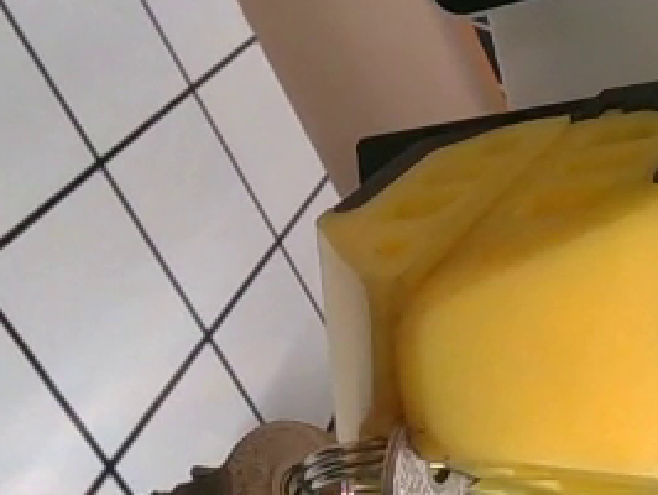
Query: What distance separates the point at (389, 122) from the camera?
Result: Somewhere near 69 cm.
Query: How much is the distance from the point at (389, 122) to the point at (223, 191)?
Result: About 19 cm.
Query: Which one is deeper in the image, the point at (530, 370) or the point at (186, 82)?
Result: The point at (186, 82) sits farther back.
